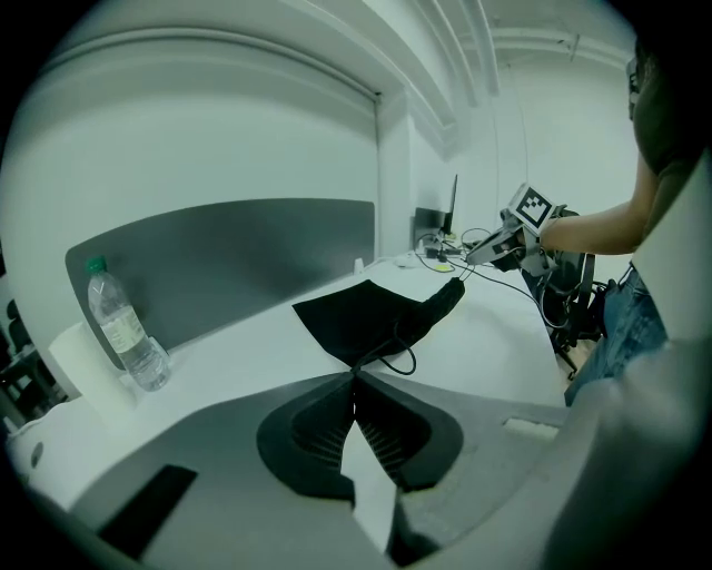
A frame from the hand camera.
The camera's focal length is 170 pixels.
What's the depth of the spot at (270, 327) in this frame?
approx. 33cm
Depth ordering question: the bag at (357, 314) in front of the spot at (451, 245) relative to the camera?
yep
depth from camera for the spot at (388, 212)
approx. 103cm
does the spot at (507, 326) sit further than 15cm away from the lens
yep
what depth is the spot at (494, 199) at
approx. 131cm
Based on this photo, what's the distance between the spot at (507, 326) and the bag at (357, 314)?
approx. 34cm
